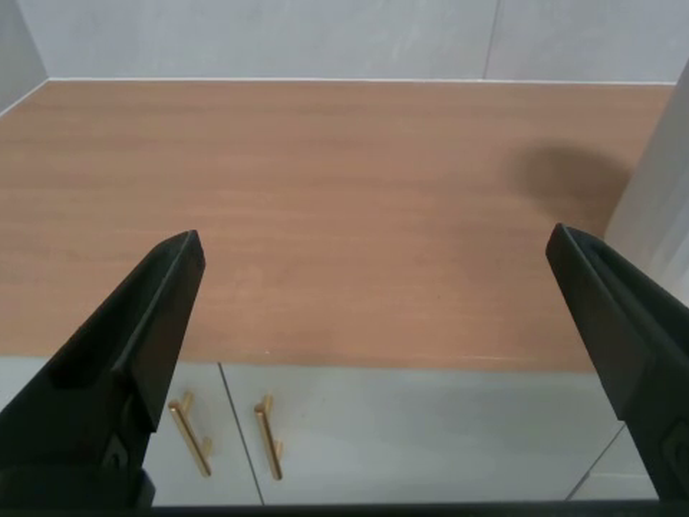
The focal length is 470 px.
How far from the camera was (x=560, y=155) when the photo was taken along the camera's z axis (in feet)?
2.060

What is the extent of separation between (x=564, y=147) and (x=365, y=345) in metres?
0.446

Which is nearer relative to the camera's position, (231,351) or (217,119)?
(231,351)

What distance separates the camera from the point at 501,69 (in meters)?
0.808

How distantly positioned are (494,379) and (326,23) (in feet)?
2.081

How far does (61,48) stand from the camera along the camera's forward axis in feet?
2.628

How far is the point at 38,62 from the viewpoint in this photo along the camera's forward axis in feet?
2.657

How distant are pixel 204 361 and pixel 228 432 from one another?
5.38 inches

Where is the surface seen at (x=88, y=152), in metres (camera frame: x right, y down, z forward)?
(-0.356, -0.147, 0.640)

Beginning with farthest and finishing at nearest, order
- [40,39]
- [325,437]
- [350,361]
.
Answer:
1. [40,39]
2. [325,437]
3. [350,361]

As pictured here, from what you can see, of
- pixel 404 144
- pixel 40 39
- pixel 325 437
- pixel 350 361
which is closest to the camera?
pixel 350 361

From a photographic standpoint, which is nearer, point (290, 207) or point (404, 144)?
point (290, 207)

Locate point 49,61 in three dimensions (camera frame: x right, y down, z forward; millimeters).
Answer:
(-525, -352, 817)

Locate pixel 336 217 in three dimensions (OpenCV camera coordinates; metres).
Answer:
(-0.009, -0.047, 0.526)

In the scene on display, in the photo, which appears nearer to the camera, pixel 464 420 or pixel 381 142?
pixel 464 420

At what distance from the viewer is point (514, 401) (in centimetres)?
42.4

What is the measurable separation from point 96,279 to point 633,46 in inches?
34.70

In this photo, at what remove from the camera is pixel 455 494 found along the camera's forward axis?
58.2cm

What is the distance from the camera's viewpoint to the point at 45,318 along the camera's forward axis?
419 millimetres

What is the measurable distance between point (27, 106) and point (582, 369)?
2.874 ft

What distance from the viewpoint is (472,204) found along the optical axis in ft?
1.784

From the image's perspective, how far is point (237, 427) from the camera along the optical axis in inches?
18.51

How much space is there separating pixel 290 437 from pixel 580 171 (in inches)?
18.99
